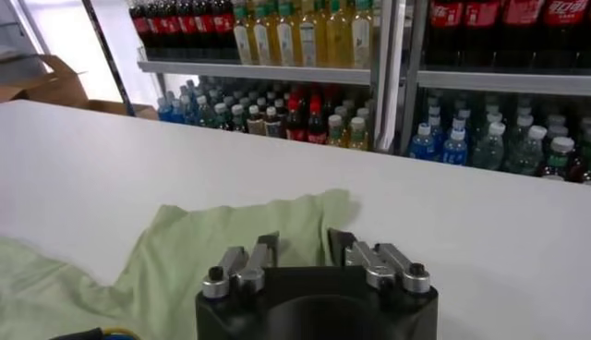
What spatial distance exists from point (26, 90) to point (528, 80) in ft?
8.940

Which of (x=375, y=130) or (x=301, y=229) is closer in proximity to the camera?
(x=301, y=229)

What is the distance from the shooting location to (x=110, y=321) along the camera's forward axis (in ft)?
0.631

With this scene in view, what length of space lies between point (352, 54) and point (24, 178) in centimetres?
71.4

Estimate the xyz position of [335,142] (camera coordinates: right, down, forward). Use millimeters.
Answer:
(112, -95, 934)

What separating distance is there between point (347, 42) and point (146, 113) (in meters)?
1.705

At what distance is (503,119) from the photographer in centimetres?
84.3

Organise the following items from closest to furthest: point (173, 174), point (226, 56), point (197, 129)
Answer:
1. point (173, 174)
2. point (197, 129)
3. point (226, 56)

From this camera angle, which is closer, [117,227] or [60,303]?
[60,303]

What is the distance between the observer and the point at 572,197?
0.805 feet

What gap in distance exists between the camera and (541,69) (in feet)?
2.114

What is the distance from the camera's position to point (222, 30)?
3.016 feet

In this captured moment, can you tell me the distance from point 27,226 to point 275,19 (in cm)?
76.2

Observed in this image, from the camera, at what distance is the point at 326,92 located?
0.988m

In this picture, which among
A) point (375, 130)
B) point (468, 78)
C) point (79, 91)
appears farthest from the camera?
point (79, 91)

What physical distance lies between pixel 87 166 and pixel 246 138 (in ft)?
0.629

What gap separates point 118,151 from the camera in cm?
38.9

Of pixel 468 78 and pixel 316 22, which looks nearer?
pixel 468 78

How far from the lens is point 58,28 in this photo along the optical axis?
2205 millimetres

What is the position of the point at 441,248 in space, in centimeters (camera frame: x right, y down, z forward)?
(10.2, 5.3, 21.7)

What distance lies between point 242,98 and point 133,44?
53.27 inches

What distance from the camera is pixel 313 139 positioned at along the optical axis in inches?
37.77

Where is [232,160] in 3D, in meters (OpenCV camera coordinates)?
(-0.074, -0.015, 0.341)
